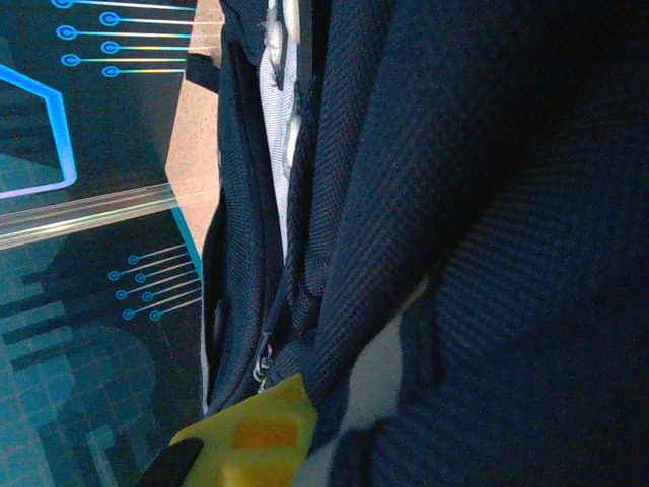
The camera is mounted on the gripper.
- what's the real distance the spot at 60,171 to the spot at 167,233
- ~0.215 metres
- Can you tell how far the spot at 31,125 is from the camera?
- ~0.480 metres
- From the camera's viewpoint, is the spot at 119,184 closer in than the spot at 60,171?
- nope
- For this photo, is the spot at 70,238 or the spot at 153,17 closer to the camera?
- the spot at 153,17
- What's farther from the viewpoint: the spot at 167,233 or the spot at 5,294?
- the spot at 167,233
